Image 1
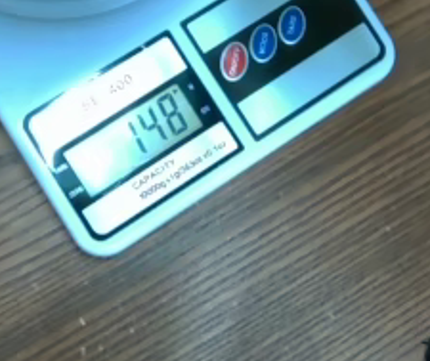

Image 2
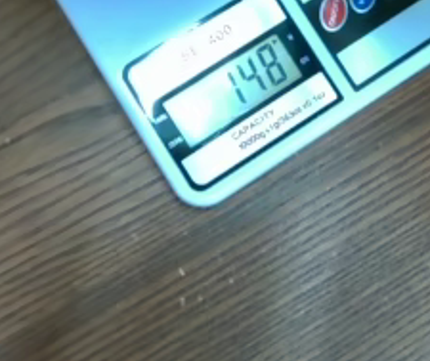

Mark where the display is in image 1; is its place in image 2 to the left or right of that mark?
Right
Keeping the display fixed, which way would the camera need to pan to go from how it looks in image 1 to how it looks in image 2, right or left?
Left
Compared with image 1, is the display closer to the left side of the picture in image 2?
No
